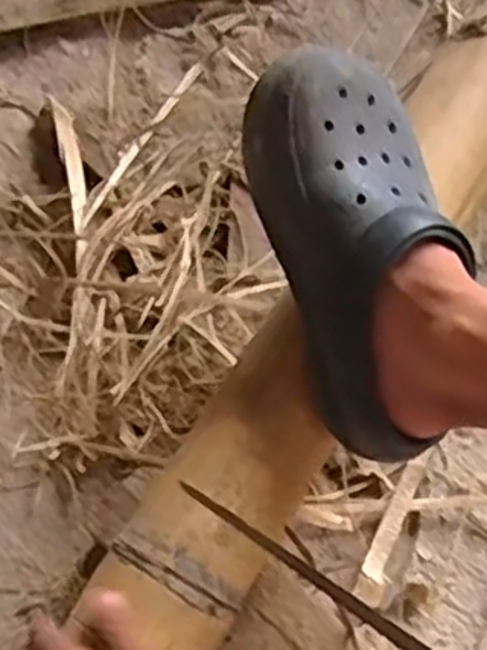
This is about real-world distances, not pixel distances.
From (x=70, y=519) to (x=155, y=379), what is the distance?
0.449 feet

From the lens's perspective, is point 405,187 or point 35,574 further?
point 35,574

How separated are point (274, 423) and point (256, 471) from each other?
0.112ft

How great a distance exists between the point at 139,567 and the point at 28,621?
18.4 centimetres

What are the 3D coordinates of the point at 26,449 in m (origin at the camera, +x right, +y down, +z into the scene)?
(-0.180, 0.104, 0.760)

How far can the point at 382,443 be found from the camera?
0.603 metres

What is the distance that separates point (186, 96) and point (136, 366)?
0.348m

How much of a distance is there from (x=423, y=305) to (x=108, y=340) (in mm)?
335

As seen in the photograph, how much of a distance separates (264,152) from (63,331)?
0.304 meters

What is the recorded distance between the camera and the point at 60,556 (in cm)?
74.7

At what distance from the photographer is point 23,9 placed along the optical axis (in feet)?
3.162

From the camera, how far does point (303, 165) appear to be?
1.914ft

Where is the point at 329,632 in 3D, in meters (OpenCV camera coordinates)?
(0.062, 0.222, 0.652)

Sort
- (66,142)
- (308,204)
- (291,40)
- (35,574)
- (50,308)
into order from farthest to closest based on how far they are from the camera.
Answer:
(291,40) → (66,142) → (50,308) → (35,574) → (308,204)

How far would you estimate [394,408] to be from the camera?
1.934 feet

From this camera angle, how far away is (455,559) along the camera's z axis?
2.433 ft

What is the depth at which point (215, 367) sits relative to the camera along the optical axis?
2.559ft

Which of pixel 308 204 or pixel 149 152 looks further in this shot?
pixel 149 152

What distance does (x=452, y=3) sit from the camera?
1.019m

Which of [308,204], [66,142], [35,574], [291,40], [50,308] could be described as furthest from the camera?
[291,40]

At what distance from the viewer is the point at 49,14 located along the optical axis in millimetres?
966

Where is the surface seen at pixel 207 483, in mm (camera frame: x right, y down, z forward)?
(-24, 104, 599)

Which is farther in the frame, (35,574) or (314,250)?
(35,574)
